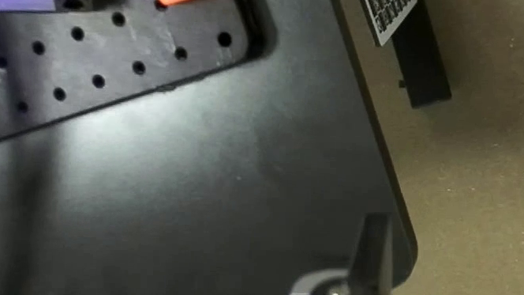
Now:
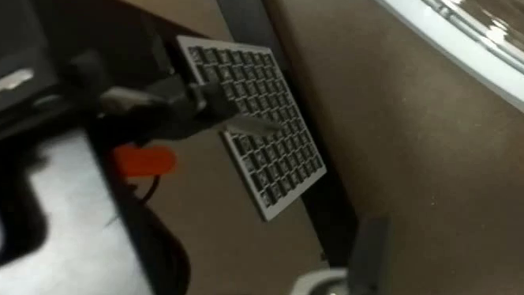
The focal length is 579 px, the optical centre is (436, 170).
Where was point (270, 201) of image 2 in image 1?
[381, 27]
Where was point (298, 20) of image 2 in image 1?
out of view
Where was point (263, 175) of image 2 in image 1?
[376, 1]
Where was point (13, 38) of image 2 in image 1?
out of view
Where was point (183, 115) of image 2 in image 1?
out of view
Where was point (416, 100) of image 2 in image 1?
out of view
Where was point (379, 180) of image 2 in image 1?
[462, 15]
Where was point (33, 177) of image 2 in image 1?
out of view
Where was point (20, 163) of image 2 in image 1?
out of view
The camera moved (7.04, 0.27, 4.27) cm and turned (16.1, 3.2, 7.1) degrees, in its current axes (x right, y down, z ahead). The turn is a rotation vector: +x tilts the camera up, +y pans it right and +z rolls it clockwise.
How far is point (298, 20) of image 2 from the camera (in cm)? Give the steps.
In image 1: out of view, so can't triangulate
Depth by eye ≈ 98.7 cm
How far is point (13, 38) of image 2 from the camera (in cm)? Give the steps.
In image 1: out of view, so can't triangulate
Depth by eye ≈ 24.9 cm
